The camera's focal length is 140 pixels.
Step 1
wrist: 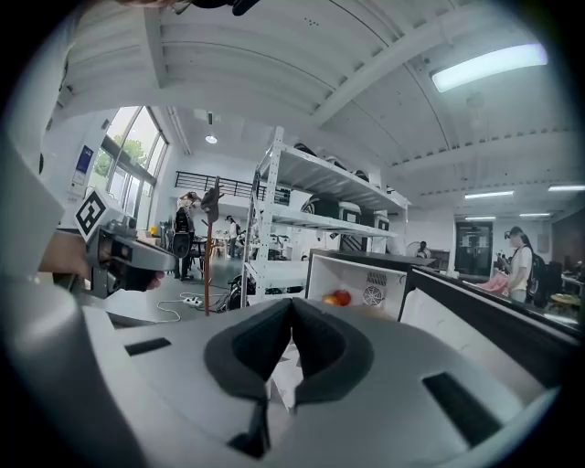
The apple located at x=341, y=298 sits 1.8 ft from the camera.
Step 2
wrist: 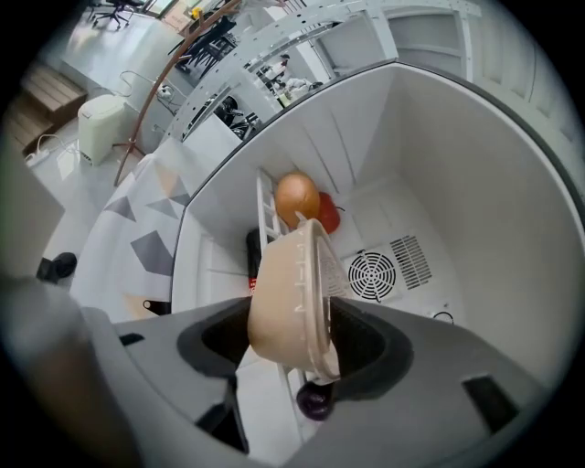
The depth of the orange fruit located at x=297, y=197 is 0.6 ft.
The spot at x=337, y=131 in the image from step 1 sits 5.5 ft from the camera.
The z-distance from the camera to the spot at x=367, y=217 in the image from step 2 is 0.8 ft.
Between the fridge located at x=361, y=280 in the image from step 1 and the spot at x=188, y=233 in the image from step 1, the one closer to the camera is the fridge located at x=361, y=280 in the image from step 1.
